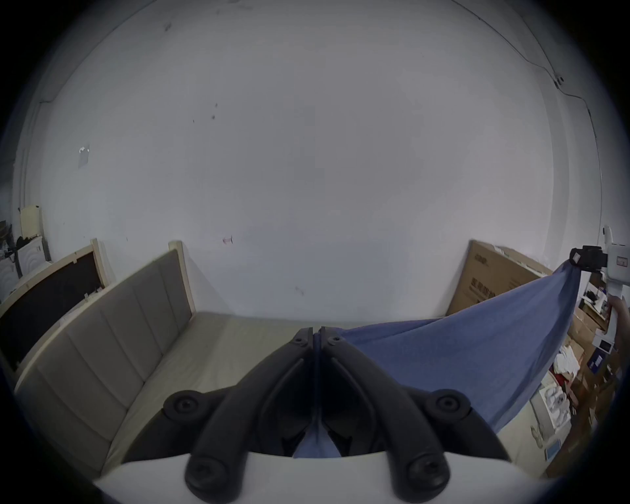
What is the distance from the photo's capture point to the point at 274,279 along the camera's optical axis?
0.833 metres

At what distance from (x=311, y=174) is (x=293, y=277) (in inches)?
17.80

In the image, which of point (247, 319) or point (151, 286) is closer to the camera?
point (151, 286)

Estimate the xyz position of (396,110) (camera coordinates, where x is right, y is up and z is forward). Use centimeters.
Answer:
(34.4, 60.9, 59.4)

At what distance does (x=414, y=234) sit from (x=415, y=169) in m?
0.298

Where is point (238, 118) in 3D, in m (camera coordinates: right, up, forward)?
(-0.313, 0.549, 0.595)

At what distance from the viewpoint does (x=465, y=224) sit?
2.534 ft

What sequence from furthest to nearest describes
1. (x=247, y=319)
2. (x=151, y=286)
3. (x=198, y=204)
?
(x=247, y=319) → (x=198, y=204) → (x=151, y=286)

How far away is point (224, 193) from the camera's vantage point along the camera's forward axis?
2.291 feet

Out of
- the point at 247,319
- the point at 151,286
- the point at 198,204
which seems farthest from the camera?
the point at 247,319

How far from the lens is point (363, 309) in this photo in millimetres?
905

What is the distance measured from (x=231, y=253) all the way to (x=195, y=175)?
0.391 metres

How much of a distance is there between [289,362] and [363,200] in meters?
0.735

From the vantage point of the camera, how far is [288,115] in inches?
23.73

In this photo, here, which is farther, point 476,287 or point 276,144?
point 476,287

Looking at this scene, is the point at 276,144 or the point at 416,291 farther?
the point at 416,291

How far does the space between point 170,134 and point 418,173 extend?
3.773ft

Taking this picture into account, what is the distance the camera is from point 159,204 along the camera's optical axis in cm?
68.7

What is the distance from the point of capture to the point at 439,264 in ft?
2.761

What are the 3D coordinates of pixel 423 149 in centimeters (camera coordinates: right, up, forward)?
(47.5, 45.8, 65.1)

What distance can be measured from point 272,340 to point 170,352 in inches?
18.63

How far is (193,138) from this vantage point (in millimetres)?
603

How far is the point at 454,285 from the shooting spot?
0.897 m
